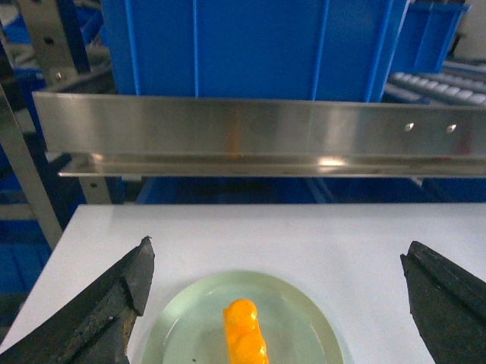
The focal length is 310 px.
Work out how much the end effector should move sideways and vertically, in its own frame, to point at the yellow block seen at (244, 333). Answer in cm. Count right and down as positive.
-1.2, 16.5

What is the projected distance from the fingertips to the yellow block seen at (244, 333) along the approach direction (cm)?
8.4

